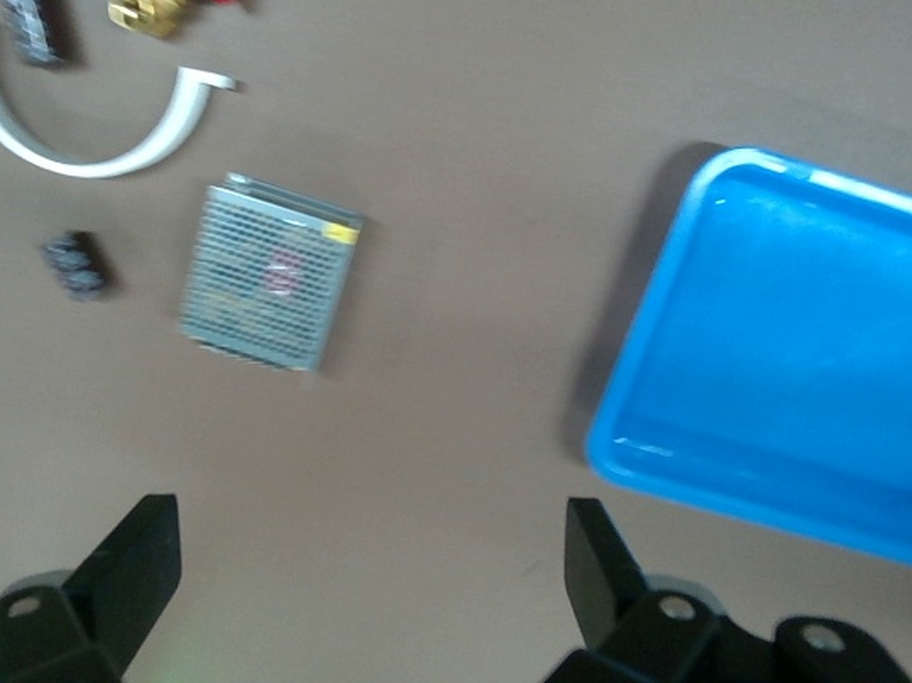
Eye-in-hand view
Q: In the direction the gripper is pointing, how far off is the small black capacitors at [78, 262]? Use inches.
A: The small black capacitors at [78, 262]: 12.1 inches.
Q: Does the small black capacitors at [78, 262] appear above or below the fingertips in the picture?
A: In the picture, the small black capacitors at [78, 262] is above the fingertips.
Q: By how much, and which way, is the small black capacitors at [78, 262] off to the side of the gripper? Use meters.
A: 0.230 meters to the left, approximately.
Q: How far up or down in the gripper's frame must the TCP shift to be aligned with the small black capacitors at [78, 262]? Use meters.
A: It's 0.051 meters up in the gripper's frame.
